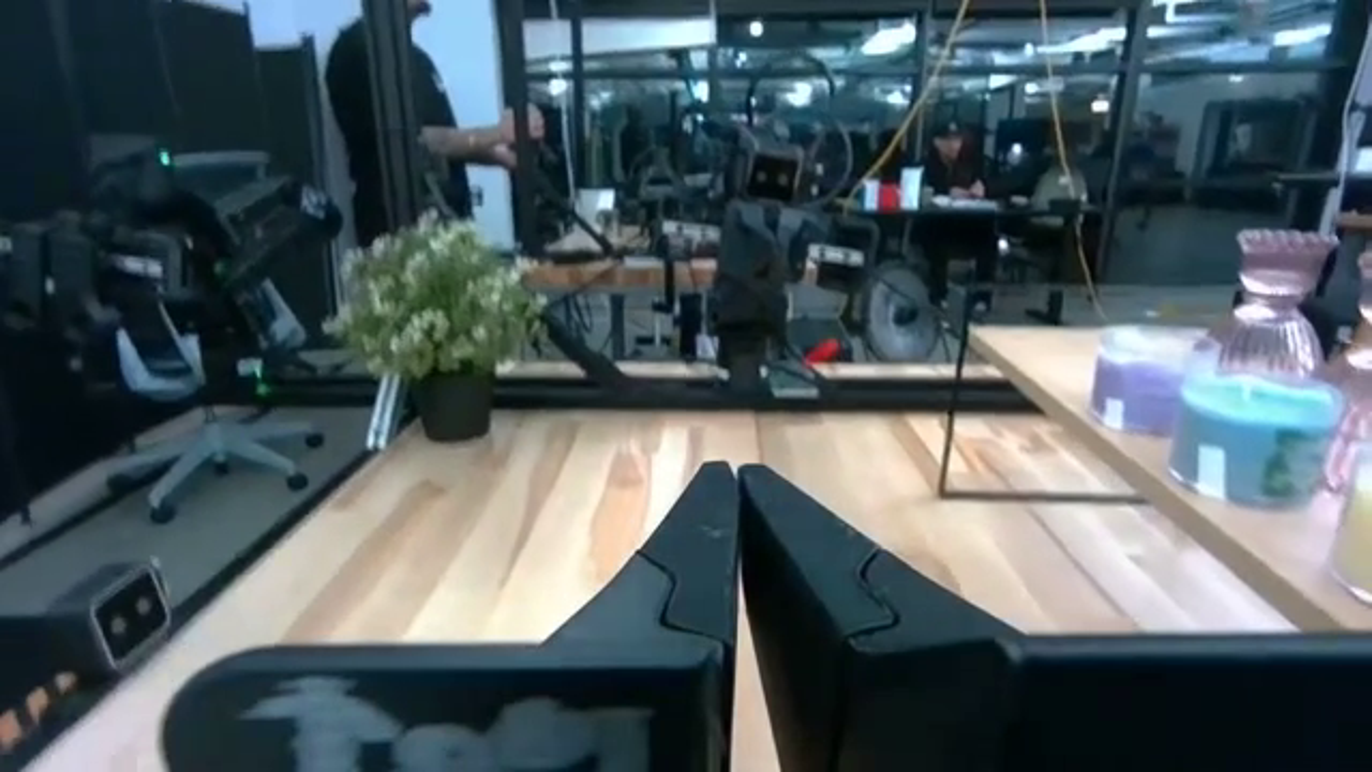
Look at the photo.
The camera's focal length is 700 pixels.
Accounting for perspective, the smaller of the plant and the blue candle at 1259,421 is the blue candle.
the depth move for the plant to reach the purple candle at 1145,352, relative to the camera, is closer
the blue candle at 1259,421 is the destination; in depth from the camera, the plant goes closer
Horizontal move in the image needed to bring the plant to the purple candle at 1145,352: right.
